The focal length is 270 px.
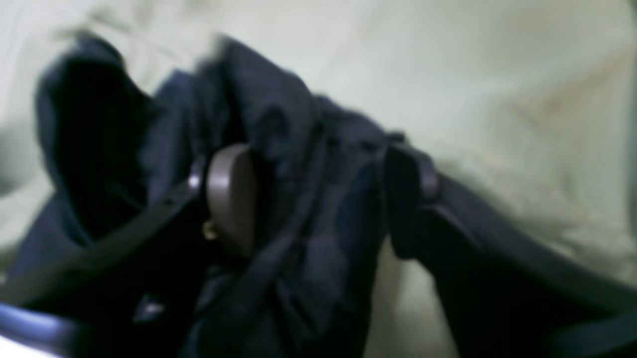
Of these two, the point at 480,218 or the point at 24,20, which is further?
the point at 24,20

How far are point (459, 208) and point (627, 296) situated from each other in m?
0.034

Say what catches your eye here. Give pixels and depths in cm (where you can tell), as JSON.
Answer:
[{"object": "pale olive-green cloth sheet", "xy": [497, 99], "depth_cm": 18.6}, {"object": "dark navy T-shirt", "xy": [293, 163]}]

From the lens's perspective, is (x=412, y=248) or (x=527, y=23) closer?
(x=412, y=248)

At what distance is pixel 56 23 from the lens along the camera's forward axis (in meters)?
0.244

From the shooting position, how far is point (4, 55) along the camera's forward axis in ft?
0.755

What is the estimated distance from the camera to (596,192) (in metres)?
0.161

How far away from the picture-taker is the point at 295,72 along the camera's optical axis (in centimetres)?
21.2

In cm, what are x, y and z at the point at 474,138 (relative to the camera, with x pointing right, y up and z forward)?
(10.2, 2.7, 17.9)

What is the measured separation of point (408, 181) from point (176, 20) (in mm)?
262

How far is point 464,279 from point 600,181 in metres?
0.166

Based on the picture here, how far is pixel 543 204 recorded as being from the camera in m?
0.161

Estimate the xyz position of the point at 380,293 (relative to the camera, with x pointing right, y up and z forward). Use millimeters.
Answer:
(35, -64, 154)

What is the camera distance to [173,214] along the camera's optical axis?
7.1 centimetres

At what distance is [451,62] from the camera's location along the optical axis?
198mm

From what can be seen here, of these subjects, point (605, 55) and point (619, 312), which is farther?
point (605, 55)

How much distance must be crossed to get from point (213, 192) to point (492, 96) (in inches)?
7.64

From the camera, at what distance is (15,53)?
0.230 metres
